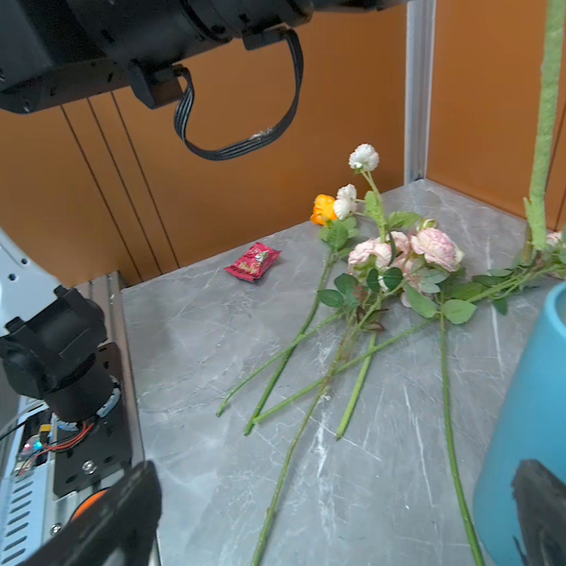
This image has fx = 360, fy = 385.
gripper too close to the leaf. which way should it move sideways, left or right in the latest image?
Left.

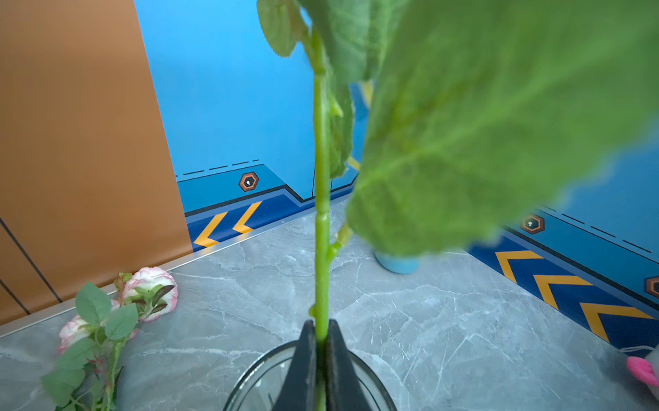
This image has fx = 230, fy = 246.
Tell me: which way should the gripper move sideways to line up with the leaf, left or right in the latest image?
Left.

